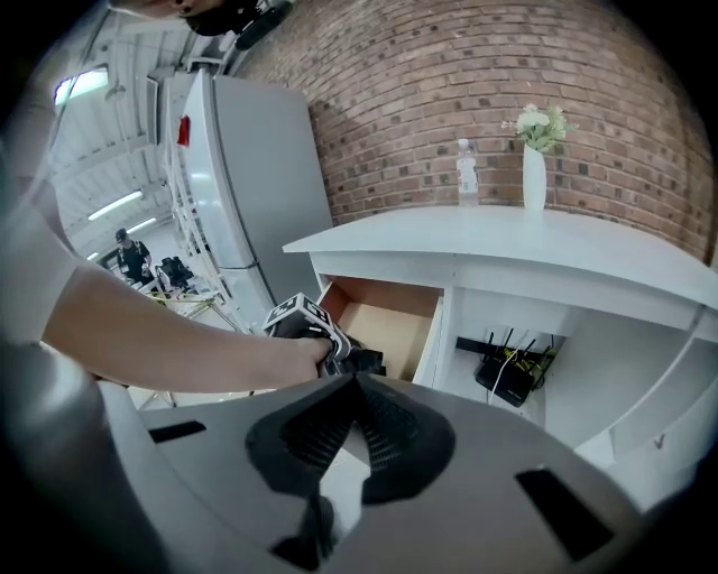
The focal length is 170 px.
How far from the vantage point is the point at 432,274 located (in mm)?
243

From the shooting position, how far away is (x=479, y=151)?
1.400 feet

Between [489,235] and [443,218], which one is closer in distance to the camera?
[489,235]

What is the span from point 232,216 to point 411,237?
589mm

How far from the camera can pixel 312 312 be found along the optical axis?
236mm

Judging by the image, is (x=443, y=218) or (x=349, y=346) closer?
(x=349, y=346)

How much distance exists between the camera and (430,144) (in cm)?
50.6

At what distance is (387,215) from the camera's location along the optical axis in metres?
0.55

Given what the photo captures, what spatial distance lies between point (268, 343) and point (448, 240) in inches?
9.18

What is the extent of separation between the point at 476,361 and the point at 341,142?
1300 millimetres

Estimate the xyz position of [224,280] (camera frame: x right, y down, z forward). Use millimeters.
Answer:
(-788, -62, 859)

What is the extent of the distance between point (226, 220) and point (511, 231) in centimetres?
74.5

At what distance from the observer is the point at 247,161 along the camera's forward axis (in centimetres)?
46.5

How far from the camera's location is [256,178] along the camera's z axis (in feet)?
1.68

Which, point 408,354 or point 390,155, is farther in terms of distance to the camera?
point 390,155

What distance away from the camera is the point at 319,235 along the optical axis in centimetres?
40.2

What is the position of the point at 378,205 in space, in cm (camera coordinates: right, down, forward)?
(10.3, -41.5, 76.7)
